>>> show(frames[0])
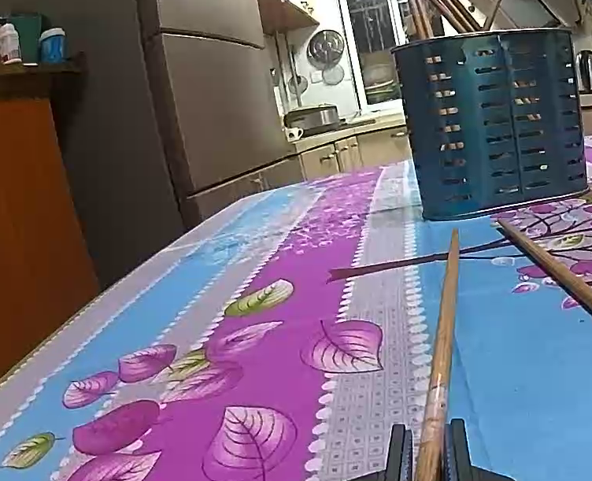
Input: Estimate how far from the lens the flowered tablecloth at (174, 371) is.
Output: 0.234 m
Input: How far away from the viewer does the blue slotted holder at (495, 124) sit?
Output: 0.338 m
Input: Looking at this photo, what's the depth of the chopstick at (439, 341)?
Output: 0.179 m
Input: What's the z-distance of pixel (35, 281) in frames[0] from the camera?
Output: 0.843 m
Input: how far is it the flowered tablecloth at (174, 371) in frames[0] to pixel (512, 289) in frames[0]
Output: 0.171 m
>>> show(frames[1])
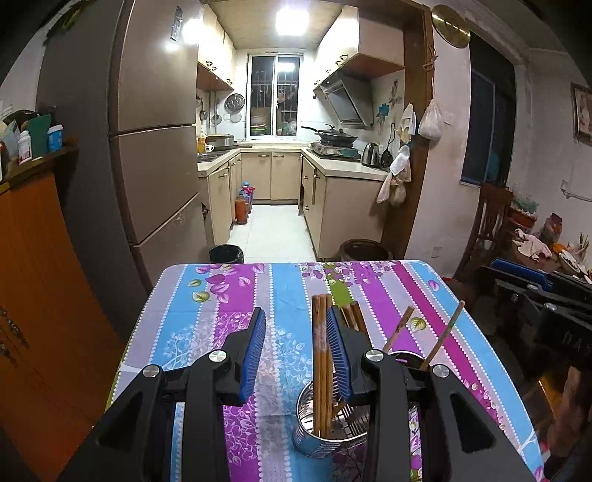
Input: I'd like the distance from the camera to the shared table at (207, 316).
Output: 0.435 m
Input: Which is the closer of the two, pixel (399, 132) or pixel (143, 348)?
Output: pixel (143, 348)
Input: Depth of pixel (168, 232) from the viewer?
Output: 0.788 m
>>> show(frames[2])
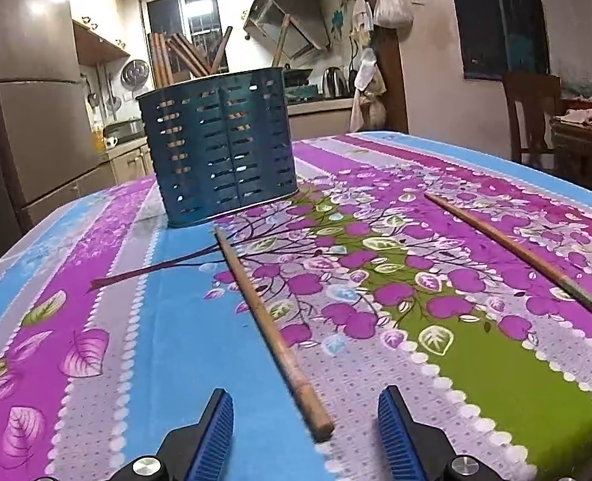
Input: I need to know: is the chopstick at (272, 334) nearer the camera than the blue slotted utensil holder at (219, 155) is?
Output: yes
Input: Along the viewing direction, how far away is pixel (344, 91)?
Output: 2.050 m
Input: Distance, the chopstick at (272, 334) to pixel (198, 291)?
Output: 0.082 m
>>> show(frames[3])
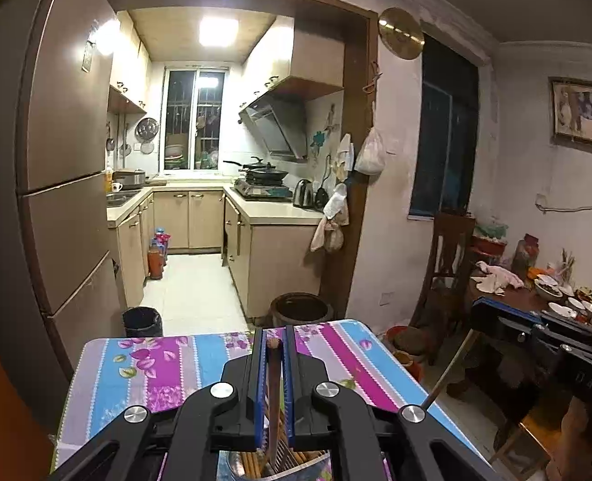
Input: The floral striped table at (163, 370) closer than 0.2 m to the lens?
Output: no
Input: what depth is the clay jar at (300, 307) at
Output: 1.849 m
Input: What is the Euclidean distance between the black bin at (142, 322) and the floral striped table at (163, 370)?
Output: 1.160 m
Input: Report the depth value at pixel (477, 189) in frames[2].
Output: 0.353 m
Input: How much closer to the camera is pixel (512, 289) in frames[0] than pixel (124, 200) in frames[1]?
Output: 0.313 m
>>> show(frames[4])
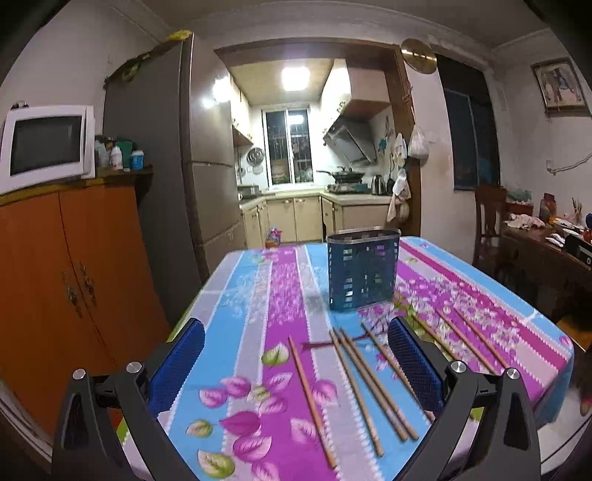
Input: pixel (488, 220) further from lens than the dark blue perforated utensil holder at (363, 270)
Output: yes
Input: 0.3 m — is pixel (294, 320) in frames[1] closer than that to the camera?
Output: no
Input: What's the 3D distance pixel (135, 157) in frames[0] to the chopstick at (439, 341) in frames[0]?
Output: 0.960 m
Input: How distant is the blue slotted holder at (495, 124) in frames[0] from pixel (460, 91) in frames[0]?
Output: 0.037 m
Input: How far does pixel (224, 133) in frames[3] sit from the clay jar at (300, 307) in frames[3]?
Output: 2.500 m
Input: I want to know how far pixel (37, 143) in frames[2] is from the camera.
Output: 0.837 m
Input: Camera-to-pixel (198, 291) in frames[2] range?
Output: 0.232 m
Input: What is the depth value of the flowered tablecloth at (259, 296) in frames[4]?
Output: 0.521 m
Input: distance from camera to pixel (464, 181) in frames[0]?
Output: 0.355 m
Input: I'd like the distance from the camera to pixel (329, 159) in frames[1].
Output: 1.893 m
